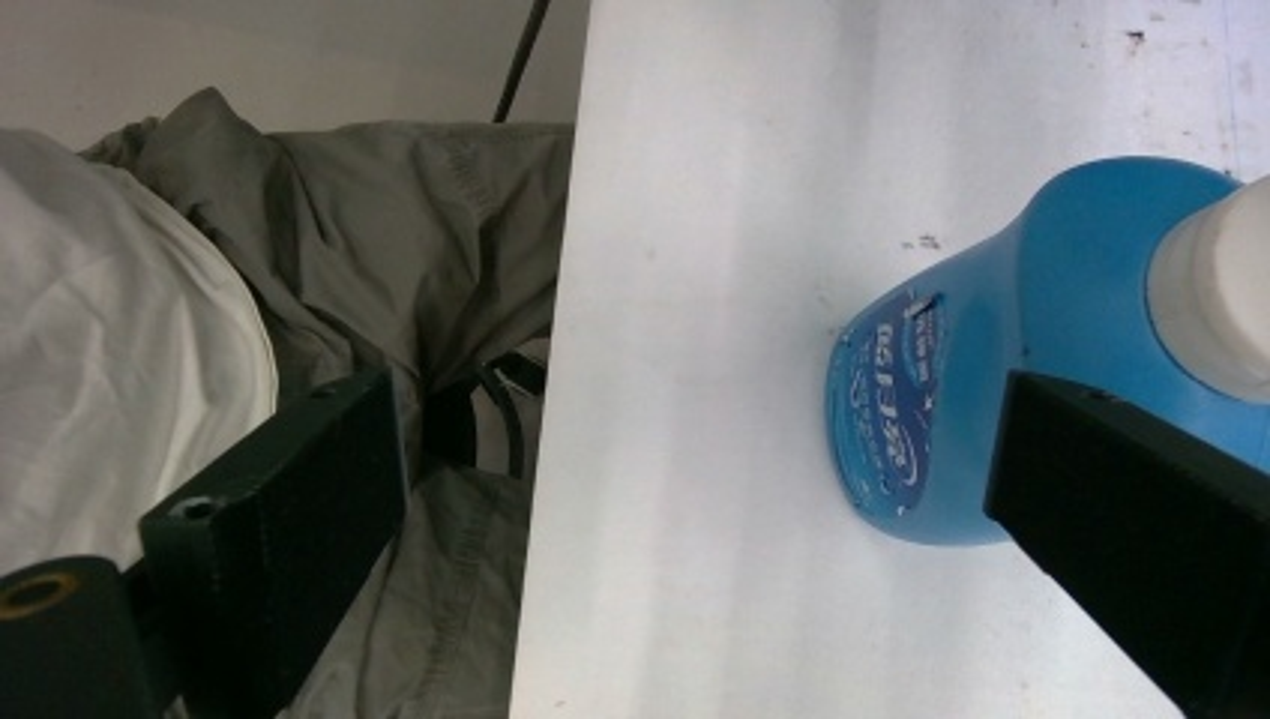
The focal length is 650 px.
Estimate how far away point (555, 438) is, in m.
0.282
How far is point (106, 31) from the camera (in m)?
1.083
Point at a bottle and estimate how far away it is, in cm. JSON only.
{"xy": [1109, 298], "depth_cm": 11.0}
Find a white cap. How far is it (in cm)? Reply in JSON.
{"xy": [1211, 262], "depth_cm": 9.3}
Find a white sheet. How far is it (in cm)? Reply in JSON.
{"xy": [139, 381], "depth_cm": 33.3}
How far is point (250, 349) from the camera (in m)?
0.381
